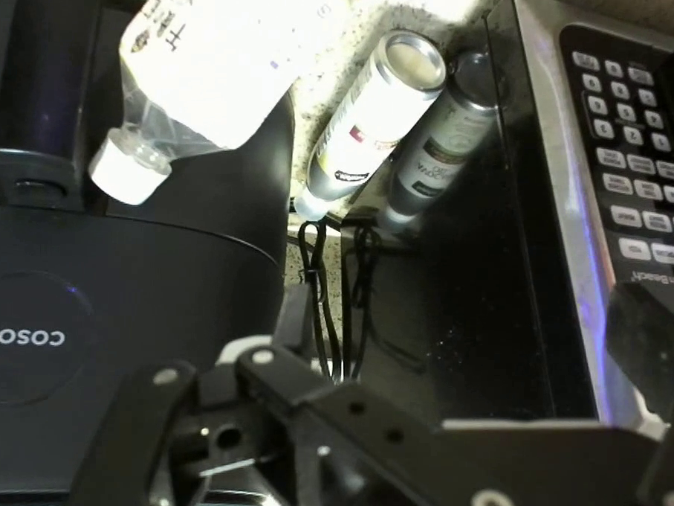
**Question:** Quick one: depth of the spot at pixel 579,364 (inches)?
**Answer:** approximately 8.7 in

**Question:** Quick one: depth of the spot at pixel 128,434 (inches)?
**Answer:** approximately 3.7 in

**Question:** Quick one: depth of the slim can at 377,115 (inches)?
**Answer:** approximately 14.7 in

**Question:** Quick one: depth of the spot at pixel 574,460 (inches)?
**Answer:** approximately 3.4 in

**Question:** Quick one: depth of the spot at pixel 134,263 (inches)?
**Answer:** approximately 10.8 in

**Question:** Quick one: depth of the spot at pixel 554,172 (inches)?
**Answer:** approximately 10.0 in

